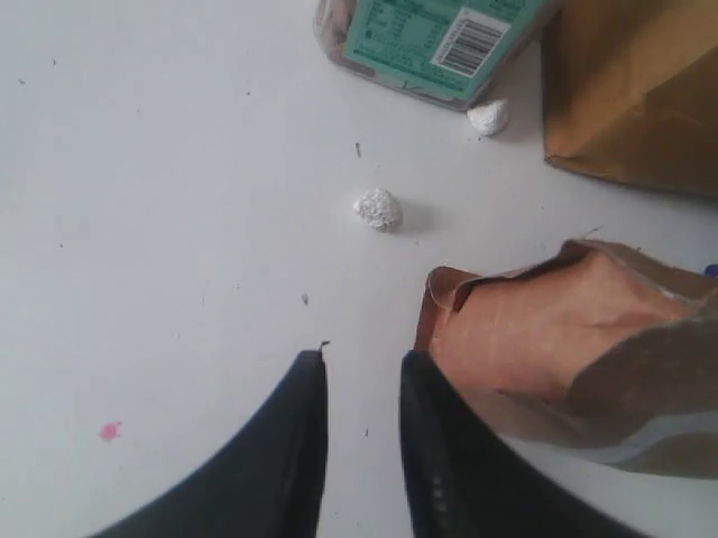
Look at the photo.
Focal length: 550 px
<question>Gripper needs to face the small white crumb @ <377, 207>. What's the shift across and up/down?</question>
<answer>0.3 in right, then 0.1 in up</answer>
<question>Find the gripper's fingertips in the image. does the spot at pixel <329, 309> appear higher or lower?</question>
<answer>higher</answer>
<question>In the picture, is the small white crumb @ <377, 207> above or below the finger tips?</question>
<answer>above</answer>
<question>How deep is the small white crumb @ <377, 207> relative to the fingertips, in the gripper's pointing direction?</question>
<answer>5.1 in</answer>
